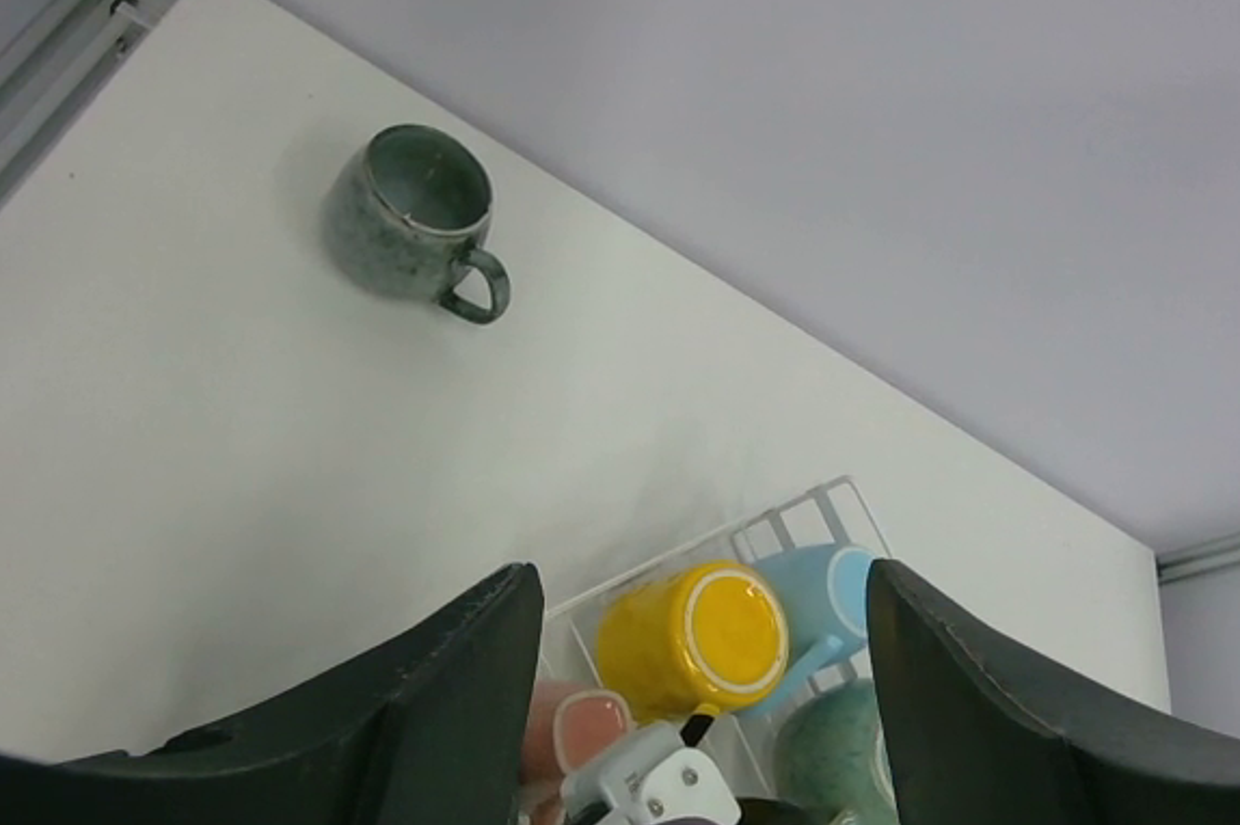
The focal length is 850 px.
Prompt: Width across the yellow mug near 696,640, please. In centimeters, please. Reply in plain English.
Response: Looks like 7.8cm.

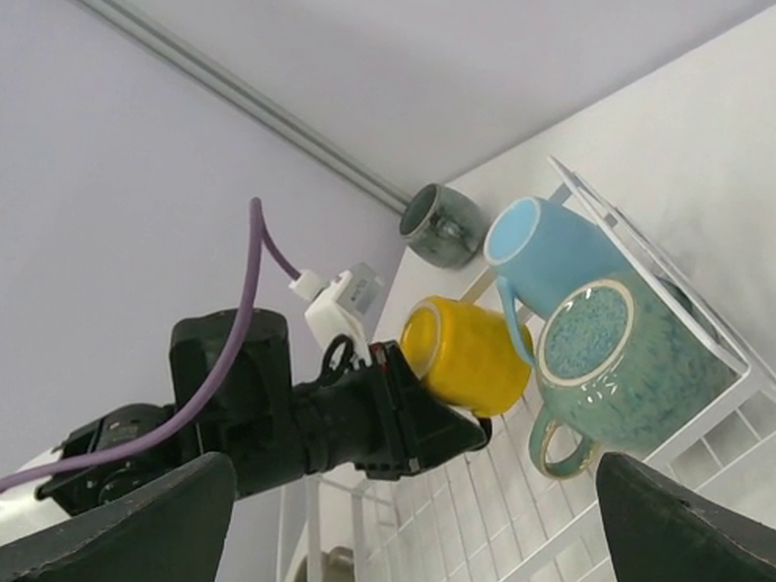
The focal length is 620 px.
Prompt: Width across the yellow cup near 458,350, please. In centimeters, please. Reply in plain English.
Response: Looks like 7.8cm.

